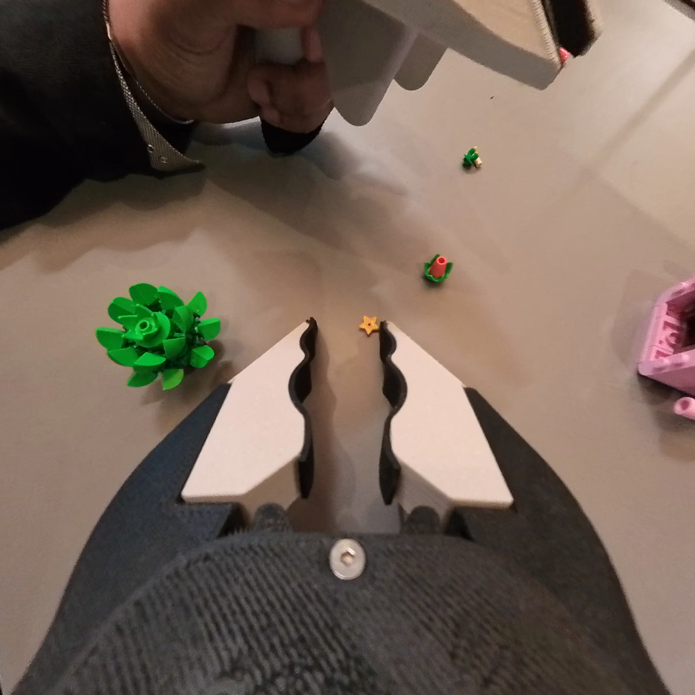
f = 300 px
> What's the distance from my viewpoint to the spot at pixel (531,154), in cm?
18.2cm.
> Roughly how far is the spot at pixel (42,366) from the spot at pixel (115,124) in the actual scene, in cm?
13.4cm.
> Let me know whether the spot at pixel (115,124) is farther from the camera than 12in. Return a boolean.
False
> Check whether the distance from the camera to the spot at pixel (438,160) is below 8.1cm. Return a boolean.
False
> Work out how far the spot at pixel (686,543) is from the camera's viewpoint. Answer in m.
0.123m.
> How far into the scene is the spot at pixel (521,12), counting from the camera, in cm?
7.2cm.
